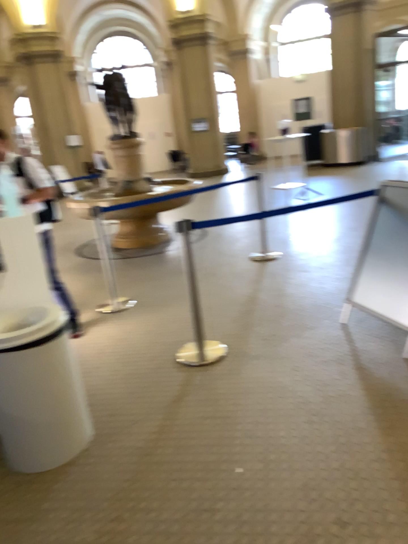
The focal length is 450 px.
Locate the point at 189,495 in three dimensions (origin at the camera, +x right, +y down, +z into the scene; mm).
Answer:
(-68, 969, 1934)

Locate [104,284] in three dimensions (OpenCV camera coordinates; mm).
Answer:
(-1096, 156, 4883)

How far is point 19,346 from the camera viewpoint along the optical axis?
2037mm

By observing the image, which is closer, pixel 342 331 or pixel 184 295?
pixel 342 331

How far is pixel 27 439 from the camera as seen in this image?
215cm

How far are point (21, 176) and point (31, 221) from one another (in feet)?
3.98

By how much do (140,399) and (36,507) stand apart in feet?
2.75

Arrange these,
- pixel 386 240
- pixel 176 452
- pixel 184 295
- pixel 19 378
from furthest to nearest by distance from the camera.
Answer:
pixel 184 295
pixel 386 240
pixel 176 452
pixel 19 378

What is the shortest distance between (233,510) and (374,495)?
575 millimetres

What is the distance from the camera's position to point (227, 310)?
12.5 ft

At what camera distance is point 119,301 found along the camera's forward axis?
14.1 ft

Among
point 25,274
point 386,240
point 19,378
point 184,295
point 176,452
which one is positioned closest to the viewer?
point 19,378

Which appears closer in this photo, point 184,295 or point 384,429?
point 384,429

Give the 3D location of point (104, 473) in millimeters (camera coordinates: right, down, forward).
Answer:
(-478, 965, 2127)

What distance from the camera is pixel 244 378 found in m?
2.78

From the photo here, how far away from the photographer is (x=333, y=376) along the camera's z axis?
268 cm

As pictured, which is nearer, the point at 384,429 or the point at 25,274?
the point at 384,429

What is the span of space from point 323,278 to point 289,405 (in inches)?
81.9

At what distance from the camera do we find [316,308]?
3674mm

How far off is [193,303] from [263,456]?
108 cm

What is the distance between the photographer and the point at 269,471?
6.60 feet

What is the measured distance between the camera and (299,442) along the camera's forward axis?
2172 millimetres

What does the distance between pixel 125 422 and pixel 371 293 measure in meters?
1.81
